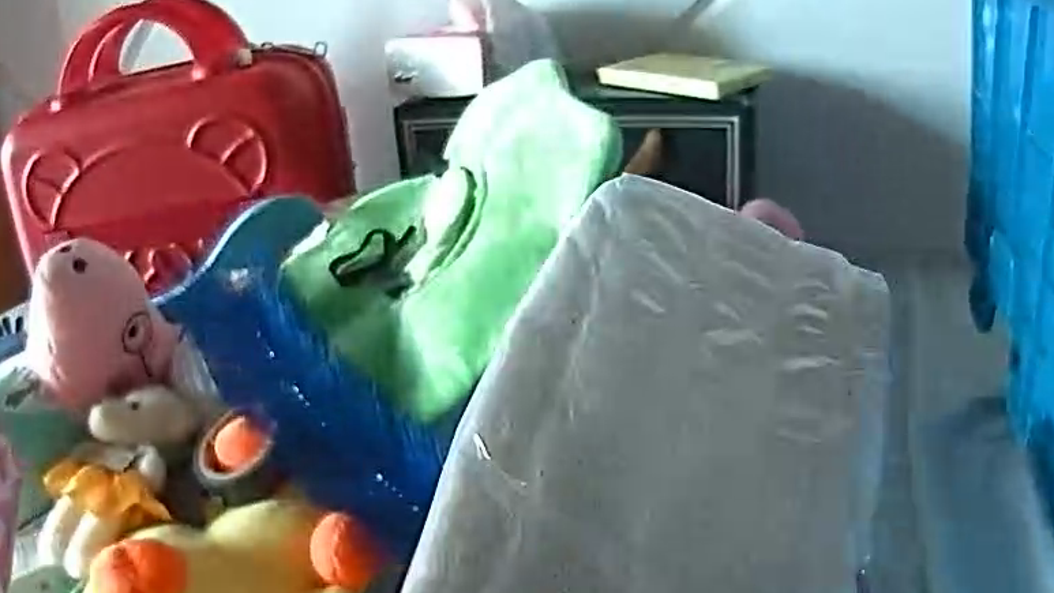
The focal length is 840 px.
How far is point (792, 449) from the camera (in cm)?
9.9
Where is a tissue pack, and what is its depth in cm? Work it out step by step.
Position in the image: (640, 563)
Edge pixels: (433, 505), (857, 591)
Span in pixels = √((857 - 433)² + (591 - 505)²) = 433 px
Real span ≈ 4.8 cm
Distance from the camera = focal length · real span / span in pixels = 840 · 4.8 / 433 = 9.3 cm
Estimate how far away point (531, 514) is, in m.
0.089
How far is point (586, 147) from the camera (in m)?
0.381
